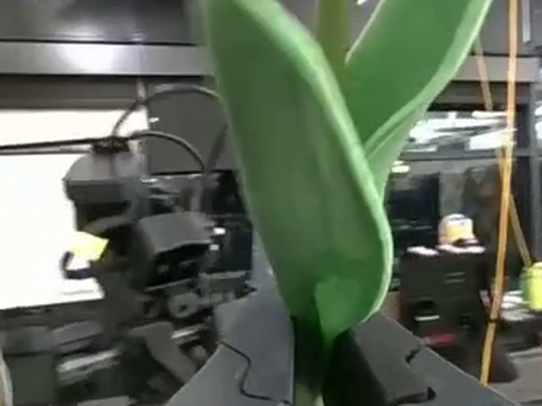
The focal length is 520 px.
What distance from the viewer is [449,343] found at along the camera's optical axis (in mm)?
2418

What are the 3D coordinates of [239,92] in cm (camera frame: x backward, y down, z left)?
(-7.4, -1.5, 0.4)

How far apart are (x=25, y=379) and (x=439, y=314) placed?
2.575 m

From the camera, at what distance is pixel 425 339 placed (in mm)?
2360

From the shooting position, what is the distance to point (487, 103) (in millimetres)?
4158

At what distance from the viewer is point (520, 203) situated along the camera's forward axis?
13.942 ft

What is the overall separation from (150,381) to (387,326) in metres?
0.313

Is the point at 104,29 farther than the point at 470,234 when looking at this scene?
Yes

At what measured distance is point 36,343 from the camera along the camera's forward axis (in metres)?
3.313

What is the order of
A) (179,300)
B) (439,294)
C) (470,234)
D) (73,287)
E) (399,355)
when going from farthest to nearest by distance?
1. (73,287)
2. (470,234)
3. (439,294)
4. (179,300)
5. (399,355)

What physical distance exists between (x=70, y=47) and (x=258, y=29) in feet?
12.348

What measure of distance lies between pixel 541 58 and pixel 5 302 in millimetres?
4337

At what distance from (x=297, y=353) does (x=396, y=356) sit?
13 mm

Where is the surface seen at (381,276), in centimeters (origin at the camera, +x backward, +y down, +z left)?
(-8.2, 1.2, -1.7)

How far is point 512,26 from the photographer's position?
4.135 m

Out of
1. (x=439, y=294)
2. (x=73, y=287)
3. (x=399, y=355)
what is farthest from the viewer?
(x=73, y=287)

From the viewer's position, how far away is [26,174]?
3213 mm

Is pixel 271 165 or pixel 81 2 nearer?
pixel 271 165

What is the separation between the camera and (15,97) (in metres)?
3.390

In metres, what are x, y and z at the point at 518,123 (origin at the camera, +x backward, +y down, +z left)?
(-4.241, -0.645, -2.006)

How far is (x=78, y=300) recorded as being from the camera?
335.1 cm

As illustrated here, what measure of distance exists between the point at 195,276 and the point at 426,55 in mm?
341

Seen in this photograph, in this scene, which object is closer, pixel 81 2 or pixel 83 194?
pixel 83 194
